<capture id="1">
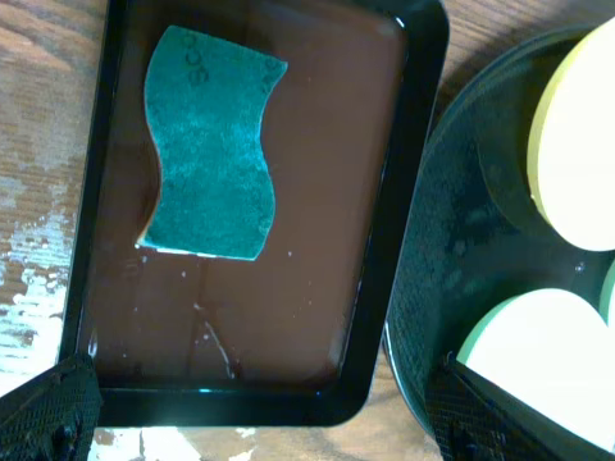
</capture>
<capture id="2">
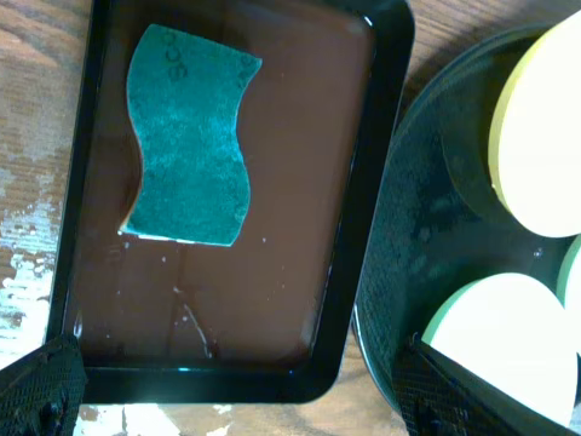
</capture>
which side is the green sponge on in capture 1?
left
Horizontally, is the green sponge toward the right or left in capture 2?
left
